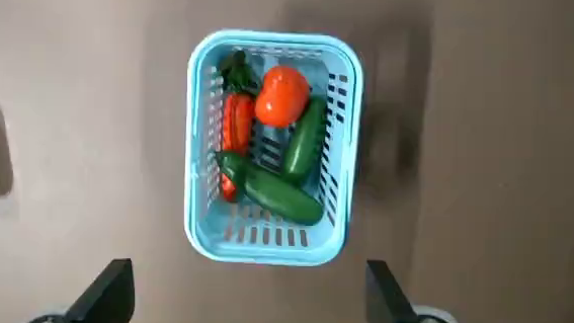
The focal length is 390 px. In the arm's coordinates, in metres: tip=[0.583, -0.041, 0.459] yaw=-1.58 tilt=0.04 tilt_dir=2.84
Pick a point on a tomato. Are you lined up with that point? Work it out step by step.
Tomato: at (281, 95)
Spot straight below the gripper: (271, 123)
Gap right in the image ≈ 0.015 m
Gap up in the image ≈ 0.038 m
Image right, in the arm's axes = (cos(yaw), sin(yaw)) = (cos(-1.58), sin(-1.58)) = (-0.009, -1.000)
Image up, in the arm's axes = (-sin(yaw), cos(yaw)) = (1.000, -0.009)
Move = gap right · image right + gap up · image up = 0.015 · (-0.009, -1.000) + 0.038 · (1.000, -0.009) = (0.038, -0.015) m
Goal = tip + move = (0.583, -0.041) + (0.038, -0.015) = (0.621, -0.056) m
Distance to move = √(0.038² + (-0.015)²) = 0.041 m
Lined up (within 0.02 m)? 0.041 ≥ 0.02, so no
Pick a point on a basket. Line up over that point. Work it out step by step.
Basket: at (270, 232)
Spot straight below the gripper: (271, 123)
Gap right in the image ≈ -0.002 m
Gap up in the image ≈ -0.146 m
Image right, in the arm's axes = (cos(yaw), sin(yaw)) = (cos(-1.58), sin(-1.58)) = (-0.009, -1.000)
Image up, in the arm's axes = (-sin(yaw), cos(yaw)) = (1.000, -0.009)
Move = gap right · image right + gap up · image up = -0.002 · (-0.009, -1.000) + (-0.146) · (1.000, -0.009) = (-0.146, 0.003) m
Goal = tip + move = (0.583, -0.041) + (-0.146, 0.003) = (0.437, -0.038) m
Distance to move = √((-0.146)² + 0.003²) = 0.146 m
Lined up before the move (within 0.02 m)? 0.146 ≥ 0.02, so no
